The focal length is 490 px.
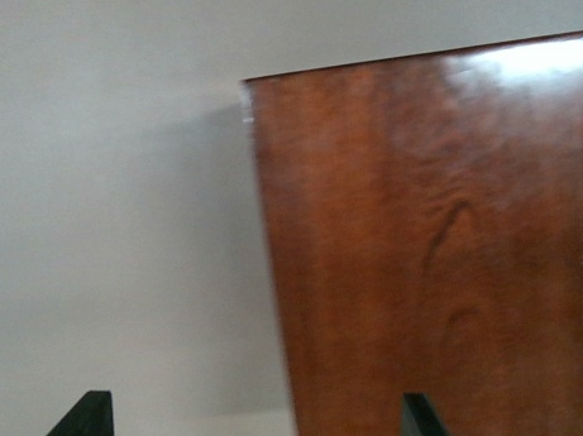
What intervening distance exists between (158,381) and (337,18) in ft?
1.66

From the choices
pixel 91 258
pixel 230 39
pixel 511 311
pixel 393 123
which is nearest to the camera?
pixel 393 123

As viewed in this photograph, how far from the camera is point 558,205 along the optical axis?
381 millimetres

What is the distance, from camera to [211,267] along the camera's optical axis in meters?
0.61

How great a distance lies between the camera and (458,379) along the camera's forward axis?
0.41 metres

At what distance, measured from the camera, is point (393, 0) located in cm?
55.4

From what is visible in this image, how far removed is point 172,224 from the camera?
0.61m

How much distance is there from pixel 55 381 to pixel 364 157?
534mm

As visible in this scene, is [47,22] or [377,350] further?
[47,22]

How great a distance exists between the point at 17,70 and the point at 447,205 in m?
0.51

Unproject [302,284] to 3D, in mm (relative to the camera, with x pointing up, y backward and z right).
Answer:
(-55, -398, 9)

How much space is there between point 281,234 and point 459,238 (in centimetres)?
14.1

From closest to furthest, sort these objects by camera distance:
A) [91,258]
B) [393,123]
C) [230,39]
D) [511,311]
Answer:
[393,123]
[511,311]
[230,39]
[91,258]

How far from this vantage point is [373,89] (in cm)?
36.8

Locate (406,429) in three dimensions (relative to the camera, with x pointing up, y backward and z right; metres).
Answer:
(-0.061, -0.140, 0.033)

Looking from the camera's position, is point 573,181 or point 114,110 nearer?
point 573,181

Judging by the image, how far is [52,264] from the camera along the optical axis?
0.62 m

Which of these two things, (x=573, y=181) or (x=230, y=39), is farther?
(x=230, y=39)

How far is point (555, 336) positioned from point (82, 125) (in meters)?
0.55

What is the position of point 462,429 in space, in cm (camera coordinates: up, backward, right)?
(-18.2, -41.7, 14.7)

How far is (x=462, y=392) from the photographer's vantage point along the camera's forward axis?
1.346 ft

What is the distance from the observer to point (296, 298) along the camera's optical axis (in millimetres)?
401

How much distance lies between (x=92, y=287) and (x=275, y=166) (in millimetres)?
366
